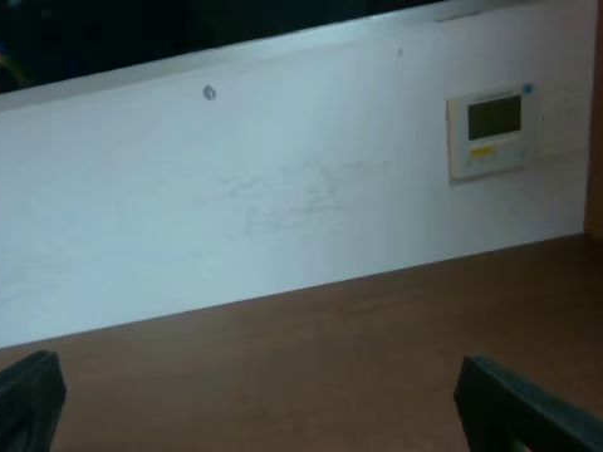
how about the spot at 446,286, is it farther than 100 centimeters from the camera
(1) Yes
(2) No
2
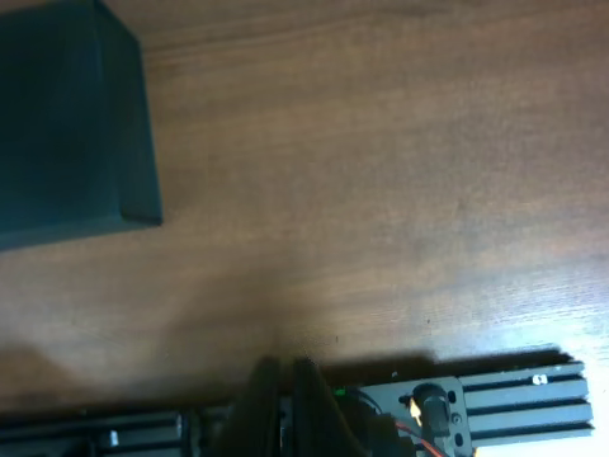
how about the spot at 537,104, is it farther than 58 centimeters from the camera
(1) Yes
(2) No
2
